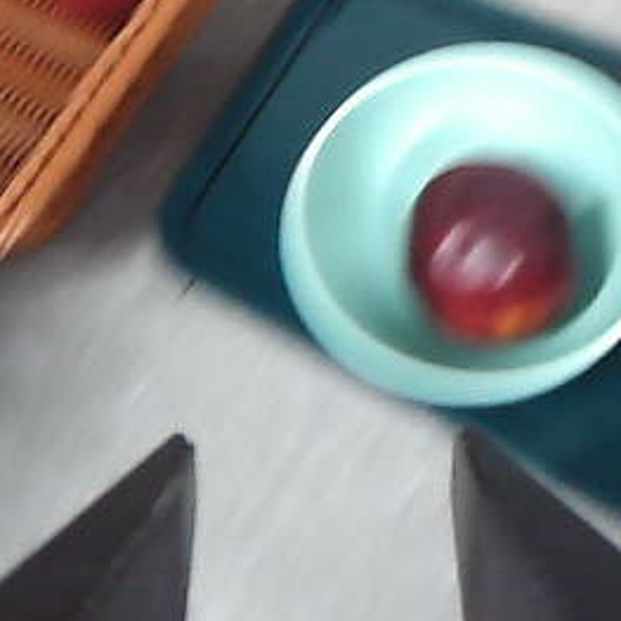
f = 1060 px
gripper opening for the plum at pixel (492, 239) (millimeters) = 52
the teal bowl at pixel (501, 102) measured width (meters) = 0.128
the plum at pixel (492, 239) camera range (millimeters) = 329
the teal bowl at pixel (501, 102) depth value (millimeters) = 376
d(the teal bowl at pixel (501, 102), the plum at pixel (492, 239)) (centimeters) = 6.8
